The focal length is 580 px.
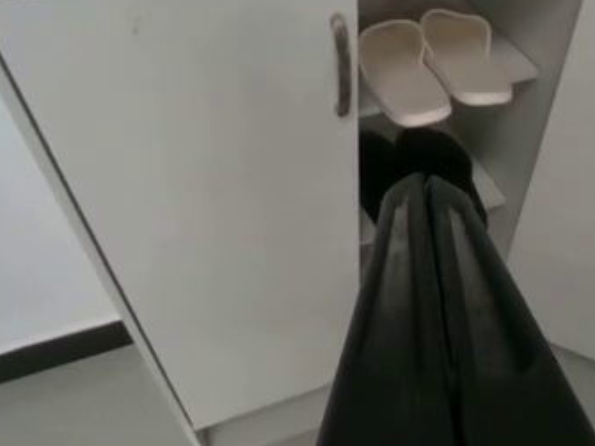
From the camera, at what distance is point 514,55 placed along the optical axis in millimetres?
623

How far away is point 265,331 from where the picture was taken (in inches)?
26.50

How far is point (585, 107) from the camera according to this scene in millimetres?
545

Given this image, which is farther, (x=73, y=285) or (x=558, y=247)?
(x=73, y=285)

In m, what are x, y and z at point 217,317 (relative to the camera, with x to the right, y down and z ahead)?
(-0.080, 0.097, 0.624)

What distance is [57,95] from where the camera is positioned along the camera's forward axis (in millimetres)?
400

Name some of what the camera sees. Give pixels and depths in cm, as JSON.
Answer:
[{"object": "black slippers", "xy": [384, 162], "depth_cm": 79.1}]

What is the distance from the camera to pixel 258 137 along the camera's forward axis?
0.47 m

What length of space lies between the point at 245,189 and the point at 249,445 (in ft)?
1.75

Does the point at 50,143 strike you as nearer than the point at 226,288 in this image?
Yes

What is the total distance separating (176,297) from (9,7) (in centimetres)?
30.1

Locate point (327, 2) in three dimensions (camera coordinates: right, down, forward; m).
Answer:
(0.022, -0.155, 0.410)

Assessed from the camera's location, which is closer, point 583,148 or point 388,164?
point 583,148

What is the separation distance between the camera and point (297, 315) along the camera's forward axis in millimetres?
672

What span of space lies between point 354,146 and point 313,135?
0.139 feet

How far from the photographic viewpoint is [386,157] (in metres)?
0.80

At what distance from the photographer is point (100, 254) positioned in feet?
1.66

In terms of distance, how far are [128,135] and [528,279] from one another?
1.788ft
